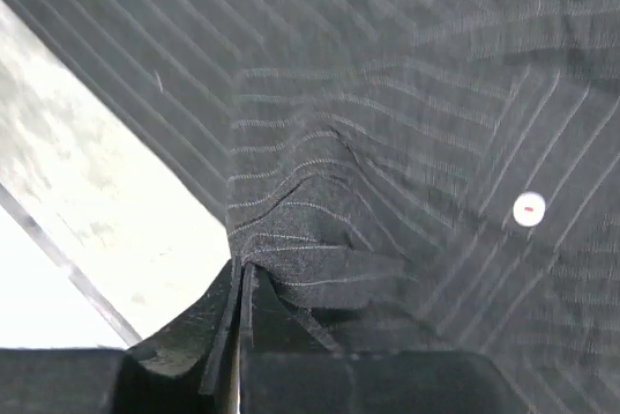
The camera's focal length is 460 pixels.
> If the robot grabbed at the view's centre and missed the small white button located at (530, 207), which way should the next attempt move, right or left?
Right.
> If the image were cropped to keep only x >= width / 2, would the small white button located at (530, 207) be cut out?
No.
